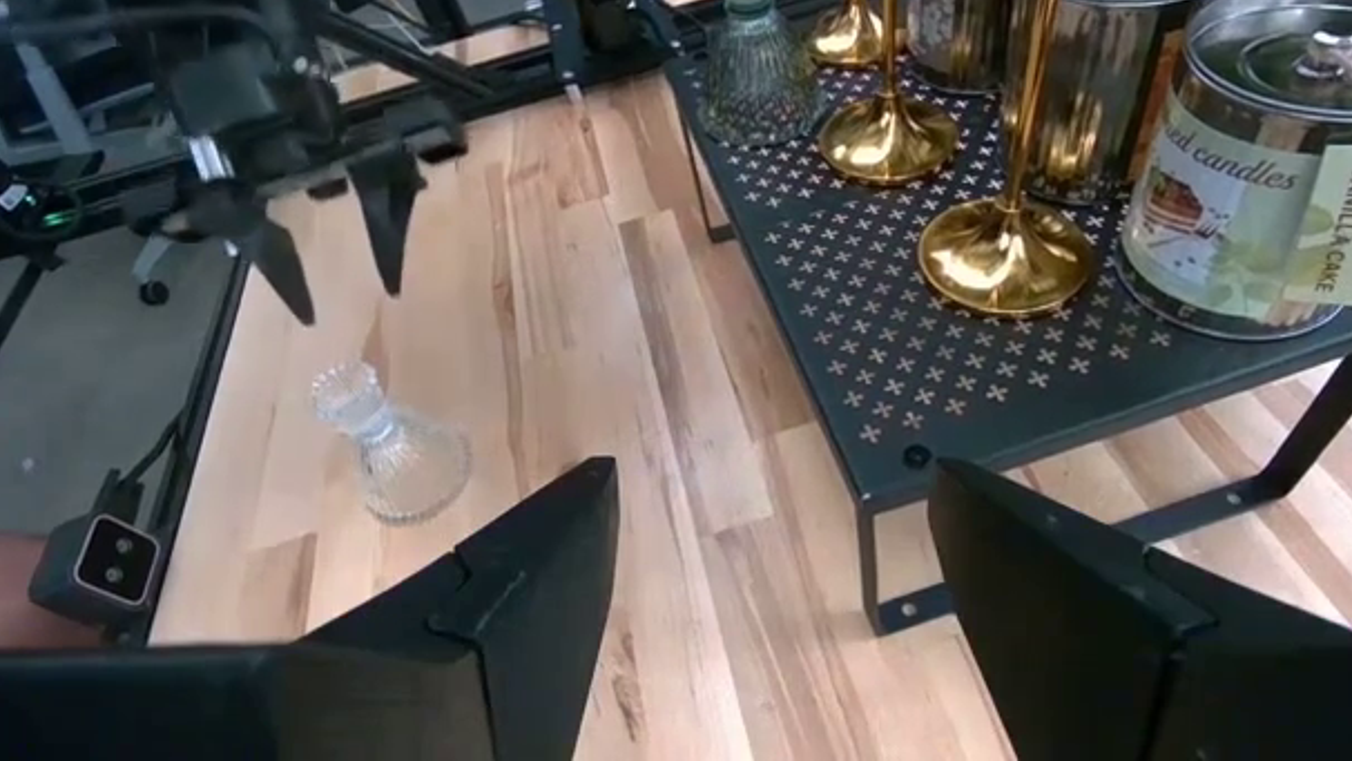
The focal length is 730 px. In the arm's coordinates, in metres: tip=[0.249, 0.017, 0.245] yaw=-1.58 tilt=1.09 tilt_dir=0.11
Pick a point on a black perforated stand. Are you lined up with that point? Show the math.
Black perforated stand: pixel (951, 340)
Where the gripper would land if lowered straight down: below the picture
Error right in the picture ≈ 0.052 m
Error up in the picture ≈ 0.129 m
Picture right, in the arm's axes = (cos(yaw), sin(yaw)) = (cos(-1.58), sin(-1.58)) = (-0.009, -1.000)
Picture up, in the arm's axes = (-sin(yaw), cos(yaw)) = (1.000, -0.009)
Move = error right × picture right + error up × picture up = 0.052 × (-0.009, -1.000) + 0.129 × (1.000, -0.009) = (0.129, -0.053) m
New position = tip + move = (0.249, 0.017) + (0.129, -0.053) = (0.378, -0.036) m
Length of the move = √(0.129² + (-0.053)²) = 0.139 m
Lined up (within 0.02 m)? 0.139 ≥ 0.02, so no
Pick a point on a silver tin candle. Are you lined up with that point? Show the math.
Silver tin candle: pixel (1281, 170)
Where the gripper would land if lowered straight down: below the picture
Error right in the picture ≈ 0.141 m
Error up in the picture ≈ 0.119 m
Picture right, in the arm's axes = (cos(yaw), sin(yaw)) = (cos(-1.58), sin(-1.58)) = (-0.009, -1.000)
Picture up, in the arm's axes = (-sin(yaw), cos(yaw)) = (1.000, -0.009)
Move = error right × picture right + error up × picture up = 0.141 × (-0.009, -1.000) + 0.119 × (1.000, -0.009) = (0.118, -0.142) m
New position = tip + move = (0.249, 0.017) + (0.118, -0.142) = (0.367, -0.125) m
Length of the move = √(0.118² + (-0.142)²) = 0.185 m
Lined up (within 0.02 m)? 0.185 ≥ 0.02, so no
